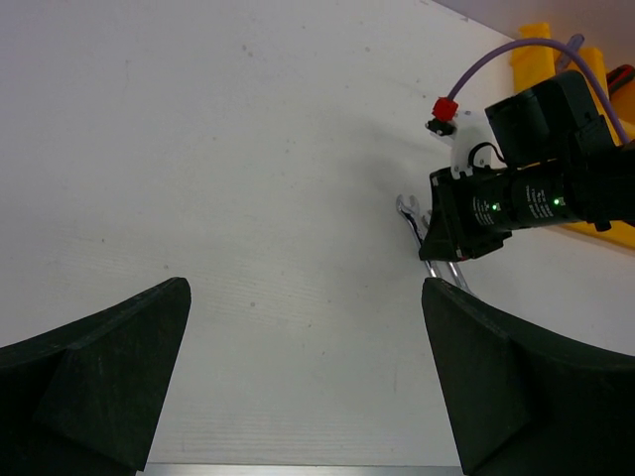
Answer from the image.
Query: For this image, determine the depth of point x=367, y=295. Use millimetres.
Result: The camera is 445 millimetres from point x=367, y=295.
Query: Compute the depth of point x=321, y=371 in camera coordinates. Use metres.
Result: Maybe 0.40 metres.
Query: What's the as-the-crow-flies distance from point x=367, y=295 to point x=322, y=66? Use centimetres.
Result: About 31 centimetres apart.
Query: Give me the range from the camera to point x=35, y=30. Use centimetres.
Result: Somewhere near 39 centimetres.
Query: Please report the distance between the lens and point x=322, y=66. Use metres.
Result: 0.51 metres, roughly.
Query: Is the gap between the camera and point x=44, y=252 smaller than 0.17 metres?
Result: No.
